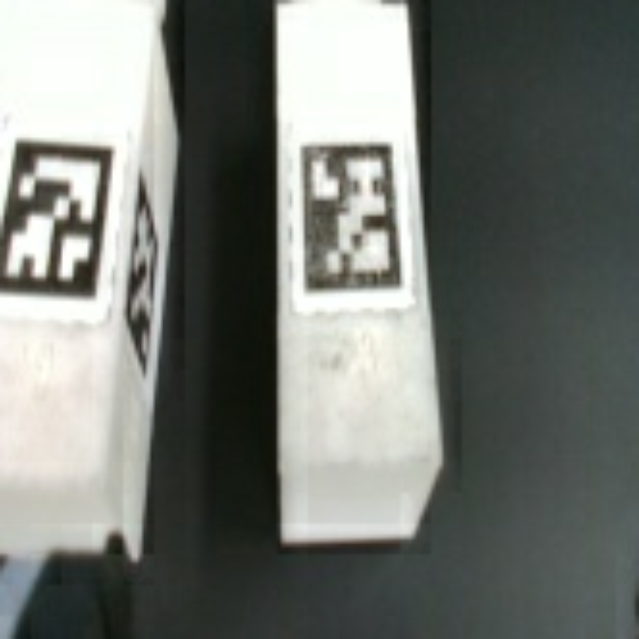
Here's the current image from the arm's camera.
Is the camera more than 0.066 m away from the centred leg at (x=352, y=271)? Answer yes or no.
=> Yes
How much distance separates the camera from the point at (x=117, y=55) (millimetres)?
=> Approximately 131 mm.
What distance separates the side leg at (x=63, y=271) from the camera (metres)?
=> 0.118 m, roughly.
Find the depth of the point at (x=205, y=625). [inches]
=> I'd estimate 5.2 in.
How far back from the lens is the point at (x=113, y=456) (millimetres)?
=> 114 mm or so.
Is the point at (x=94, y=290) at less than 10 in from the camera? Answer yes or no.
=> Yes
